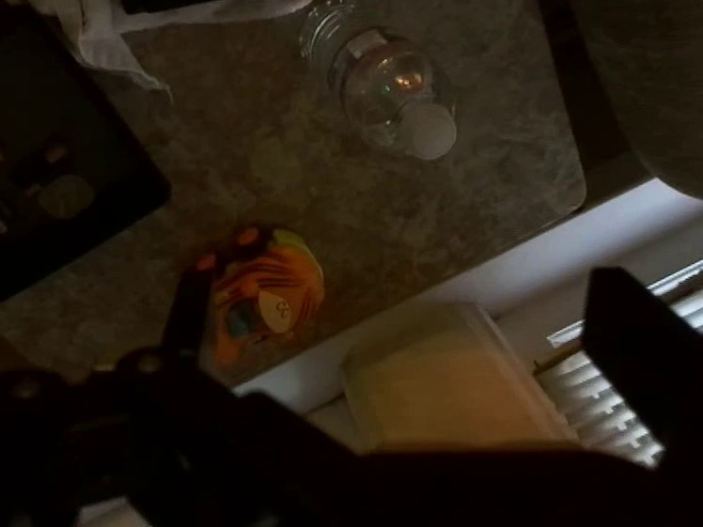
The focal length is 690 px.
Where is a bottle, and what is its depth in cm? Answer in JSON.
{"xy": [381, 74], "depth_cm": 38.8}
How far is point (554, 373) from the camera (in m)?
0.74
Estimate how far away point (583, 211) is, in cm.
72.1
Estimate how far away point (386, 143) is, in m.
0.39
